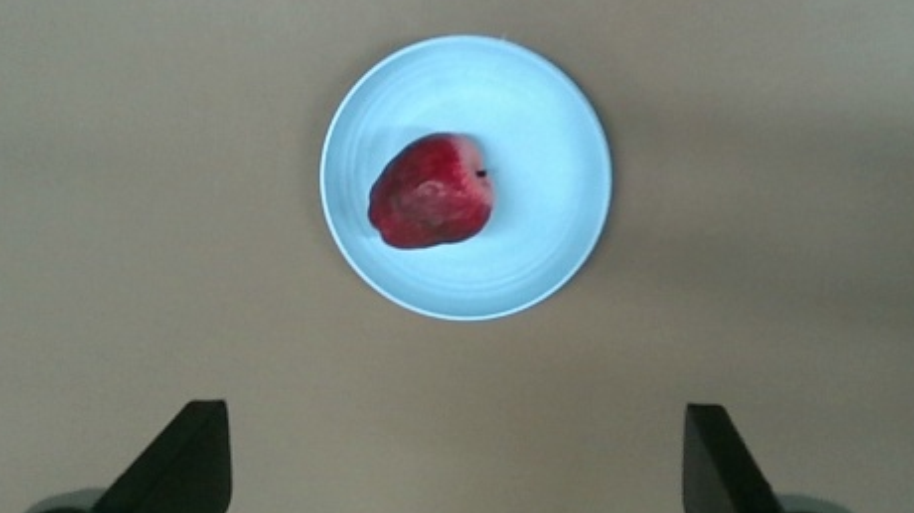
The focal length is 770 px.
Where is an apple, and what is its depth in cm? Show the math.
Position in the image: (434, 193)
Edges: (369, 213), (486, 174)
Apparent size = sqrt((486 - 369)**2 + (213 - 174)**2) = 123 px
True size ~ 8.1 cm
Depth = focal length * true size / apparent size = 770 * 8.1 / 123 = 50.7 cm
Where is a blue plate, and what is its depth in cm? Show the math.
Position in the image: (483, 88)
Edges: (320, 177), (610, 177)
Apparent size = 610 - 320 = 290 px
True size ~ 20.0 cm
Depth = focal length * true size / apparent size = 770 * 20.0 / 290 = 53.1 cm
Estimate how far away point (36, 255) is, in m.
0.571
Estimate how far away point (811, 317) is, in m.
0.568
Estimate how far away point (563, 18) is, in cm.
53.5
